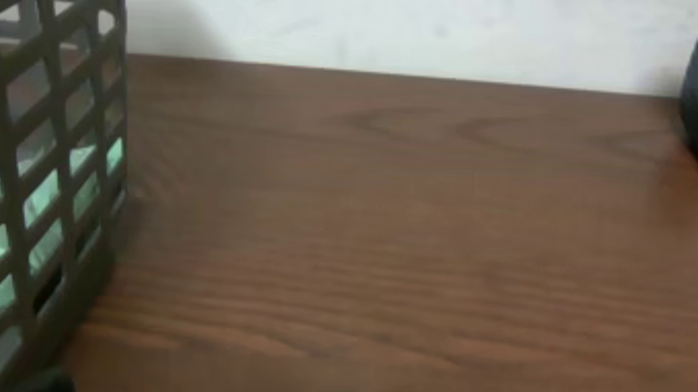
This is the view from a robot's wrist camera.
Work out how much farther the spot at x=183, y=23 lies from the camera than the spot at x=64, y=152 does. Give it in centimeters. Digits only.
32.6

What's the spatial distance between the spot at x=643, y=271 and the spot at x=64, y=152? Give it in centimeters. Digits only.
31.3

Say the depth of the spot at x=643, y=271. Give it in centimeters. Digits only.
38.2

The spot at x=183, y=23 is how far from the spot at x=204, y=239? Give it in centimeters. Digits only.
28.0

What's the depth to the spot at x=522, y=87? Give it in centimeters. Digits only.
59.7

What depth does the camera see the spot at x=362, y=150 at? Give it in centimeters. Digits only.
48.9

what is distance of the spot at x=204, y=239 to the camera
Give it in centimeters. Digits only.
39.7

